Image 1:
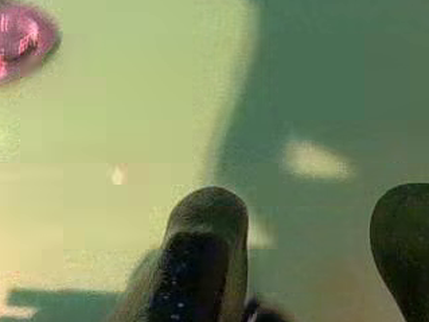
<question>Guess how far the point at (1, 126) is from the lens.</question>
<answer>14.1 cm</answer>
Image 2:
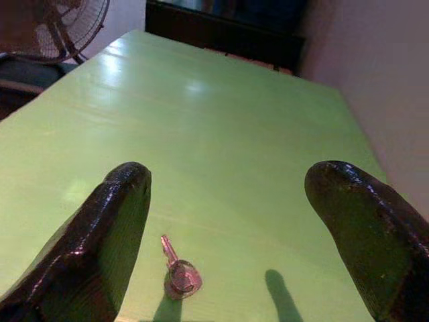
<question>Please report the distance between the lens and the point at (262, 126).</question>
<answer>37.7 cm</answer>
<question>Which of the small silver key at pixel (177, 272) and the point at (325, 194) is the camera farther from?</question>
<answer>the small silver key at pixel (177, 272)</answer>
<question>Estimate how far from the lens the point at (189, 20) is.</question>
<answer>85.8 cm</answer>
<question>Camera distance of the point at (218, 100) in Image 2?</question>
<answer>40.8 cm</answer>
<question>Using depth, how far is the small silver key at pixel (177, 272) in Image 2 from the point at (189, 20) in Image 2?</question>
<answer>84.2 cm</answer>
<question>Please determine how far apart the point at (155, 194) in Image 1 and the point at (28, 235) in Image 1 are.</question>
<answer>3.2 cm</answer>
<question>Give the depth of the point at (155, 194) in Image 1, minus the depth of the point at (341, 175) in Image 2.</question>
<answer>5.6 cm</answer>
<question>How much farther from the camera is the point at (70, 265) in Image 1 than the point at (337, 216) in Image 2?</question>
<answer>4.3 cm</answer>
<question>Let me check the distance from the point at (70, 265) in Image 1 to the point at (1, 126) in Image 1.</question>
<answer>3.9 cm</answer>
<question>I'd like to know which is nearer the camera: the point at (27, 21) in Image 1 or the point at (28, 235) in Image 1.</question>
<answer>the point at (28, 235) in Image 1</answer>
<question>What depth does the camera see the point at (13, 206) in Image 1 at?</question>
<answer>12.4 cm</answer>
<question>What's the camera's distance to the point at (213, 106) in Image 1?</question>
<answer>15.9 cm</answer>
